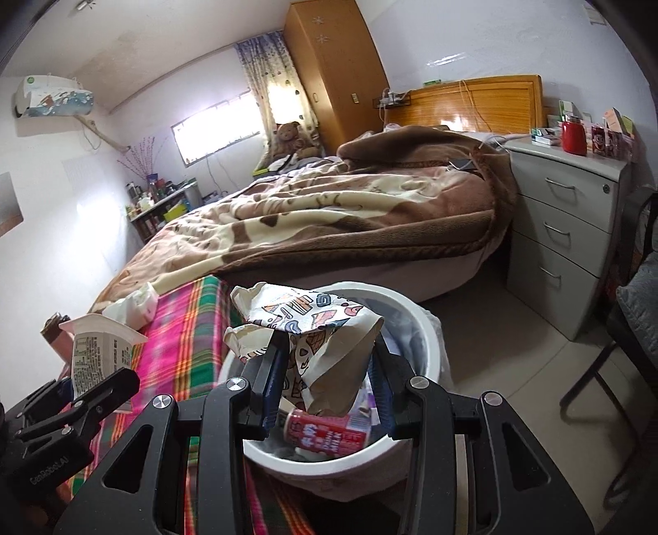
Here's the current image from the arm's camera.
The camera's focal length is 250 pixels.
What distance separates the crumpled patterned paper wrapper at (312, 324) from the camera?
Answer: Close to 10.0 centimeters.
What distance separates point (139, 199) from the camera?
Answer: Close to 204.0 centimeters.
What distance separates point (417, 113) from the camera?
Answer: Close to 136.7 centimeters.
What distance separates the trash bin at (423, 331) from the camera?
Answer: Close to 22.9 centimeters.
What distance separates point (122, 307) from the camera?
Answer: Close to 39.4 centimeters.
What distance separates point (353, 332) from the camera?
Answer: Close to 9.6 centimeters.
